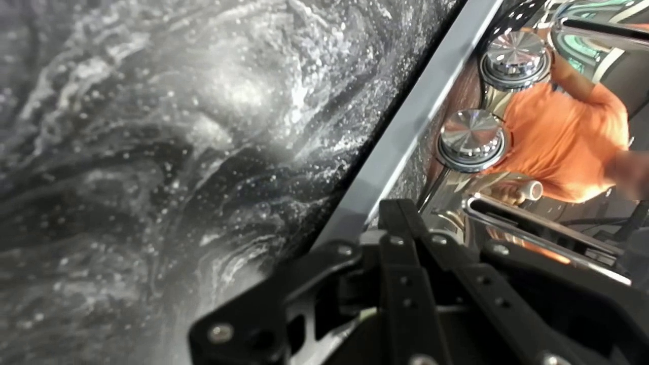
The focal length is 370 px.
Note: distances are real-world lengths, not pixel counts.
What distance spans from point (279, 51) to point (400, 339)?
110 millimetres

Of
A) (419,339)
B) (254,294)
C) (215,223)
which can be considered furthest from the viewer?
(215,223)

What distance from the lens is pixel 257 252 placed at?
16.9 cm

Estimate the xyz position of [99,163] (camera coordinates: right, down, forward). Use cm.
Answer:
(-6.3, -0.5, 10.3)

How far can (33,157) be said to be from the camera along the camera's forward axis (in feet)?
0.30

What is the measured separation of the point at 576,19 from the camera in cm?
20.8

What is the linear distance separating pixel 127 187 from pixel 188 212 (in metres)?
0.03

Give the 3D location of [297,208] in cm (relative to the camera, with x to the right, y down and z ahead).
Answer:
(-1.4, 1.2, 18.3)

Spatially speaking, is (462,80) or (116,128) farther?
(462,80)

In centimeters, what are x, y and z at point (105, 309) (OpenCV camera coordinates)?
(-7.0, 4.0, 11.9)

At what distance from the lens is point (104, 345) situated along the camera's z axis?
12.2 centimetres

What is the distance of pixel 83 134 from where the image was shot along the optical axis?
0.10 meters

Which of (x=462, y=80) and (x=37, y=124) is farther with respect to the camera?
(x=462, y=80)

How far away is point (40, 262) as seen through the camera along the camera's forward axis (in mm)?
99

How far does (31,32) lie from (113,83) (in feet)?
0.07

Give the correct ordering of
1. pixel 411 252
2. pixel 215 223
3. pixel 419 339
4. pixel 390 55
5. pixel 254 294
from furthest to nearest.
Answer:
pixel 390 55
pixel 215 223
pixel 411 252
pixel 254 294
pixel 419 339

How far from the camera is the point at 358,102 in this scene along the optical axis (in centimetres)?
19.4

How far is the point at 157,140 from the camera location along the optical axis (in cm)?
11.4

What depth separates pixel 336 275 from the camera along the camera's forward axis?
0.364ft

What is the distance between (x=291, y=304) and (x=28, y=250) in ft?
0.23

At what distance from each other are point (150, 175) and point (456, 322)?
97mm

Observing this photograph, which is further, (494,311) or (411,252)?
(411,252)

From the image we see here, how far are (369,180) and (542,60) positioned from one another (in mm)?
113
